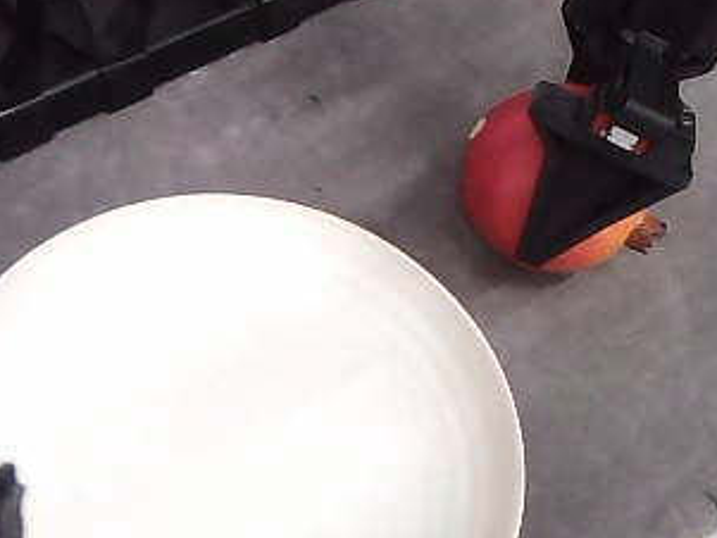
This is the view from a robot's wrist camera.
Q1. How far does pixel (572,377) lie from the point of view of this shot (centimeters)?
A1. 44.9 centimeters.

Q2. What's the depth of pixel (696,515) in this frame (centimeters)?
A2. 42.3 centimeters.

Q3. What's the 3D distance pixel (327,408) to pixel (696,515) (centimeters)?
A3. 15.0 centimeters.

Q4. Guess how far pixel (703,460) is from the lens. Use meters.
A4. 0.438 meters.

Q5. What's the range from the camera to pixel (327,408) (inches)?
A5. 16.2 inches.

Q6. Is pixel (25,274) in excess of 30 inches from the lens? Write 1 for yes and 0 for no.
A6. 0

